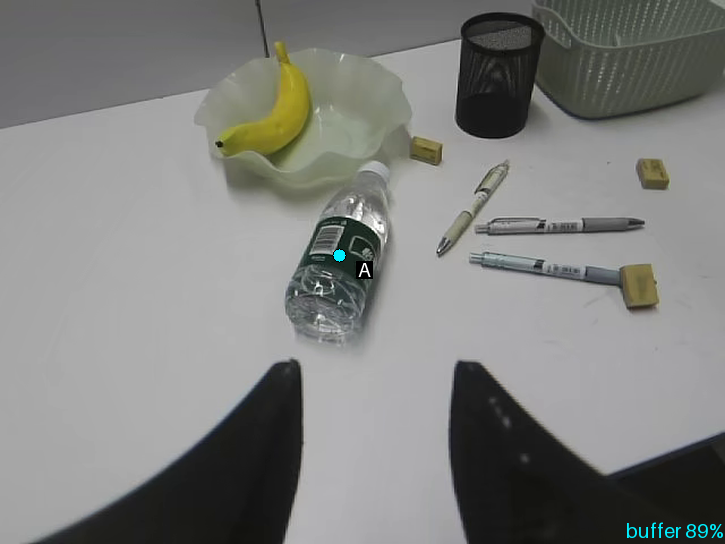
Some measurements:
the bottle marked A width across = 59 millimeters
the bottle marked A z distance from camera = 417 millimeters
